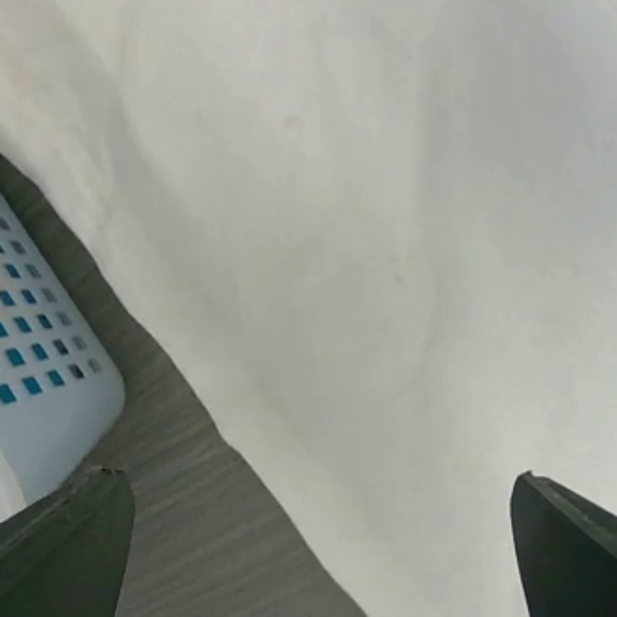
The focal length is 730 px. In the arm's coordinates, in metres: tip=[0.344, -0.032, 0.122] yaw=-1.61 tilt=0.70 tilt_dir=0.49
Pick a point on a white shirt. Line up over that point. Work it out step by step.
White shirt: at (577, 228)
Going straight down, the gripper lands at: (448, 370)
Offset right in the image ≈ 0.037 m
Offset up in the image ≈ 0.047 m
Image right, in the arm's axes = (cos(yaw), sin(yaw)) = (cos(-1.61), sin(-1.61)) = (-0.039, -0.999)
Image up, in the arm's axes = (-sin(yaw), cos(yaw)) = (0.999, -0.039)
Move = offset right × image right + offset up × image up = 0.037 × (-0.039, -0.999) + 0.047 × (0.999, -0.039) = (0.046, -0.039) m
Goal = tip + move = (0.344, -0.032) + (0.046, -0.039) = (0.390, -0.071) m
Length of the move = √(0.046² + (-0.039)²) = 0.060 m
Lined up to begin with (within 0.02 m)? 0.060 ≥ 0.02, so no
